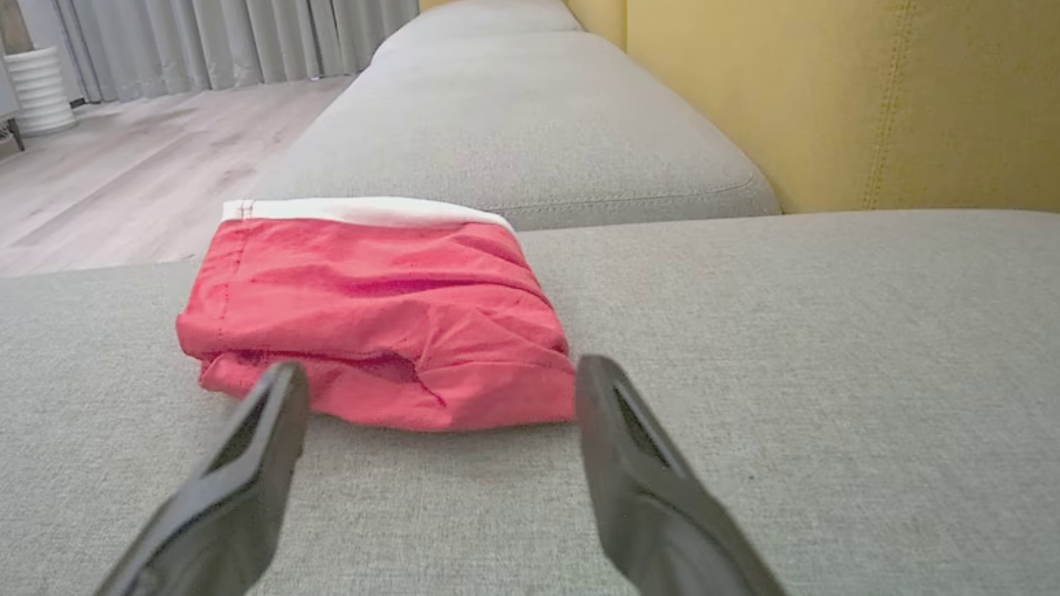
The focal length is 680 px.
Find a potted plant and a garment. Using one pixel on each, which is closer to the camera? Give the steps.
Potted plant: at (39, 60), depth: about 297.9 cm
Garment: at (410, 262), depth: about 32.5 cm
Comparison: 32.5 < 297.9
Answer: garment
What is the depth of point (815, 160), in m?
0.615
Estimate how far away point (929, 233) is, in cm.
41.1
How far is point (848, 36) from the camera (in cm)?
55.2
